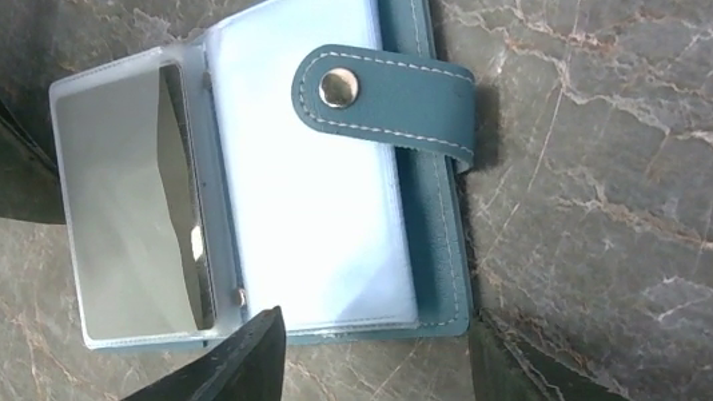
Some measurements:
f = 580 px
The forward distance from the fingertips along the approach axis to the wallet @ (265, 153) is 5.1 cm.
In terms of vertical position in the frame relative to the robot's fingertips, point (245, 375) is further down.
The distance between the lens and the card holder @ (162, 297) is 18.9 cm.
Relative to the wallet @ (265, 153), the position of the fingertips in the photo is lower.
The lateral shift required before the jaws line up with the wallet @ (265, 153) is 3.3 cm to the left.
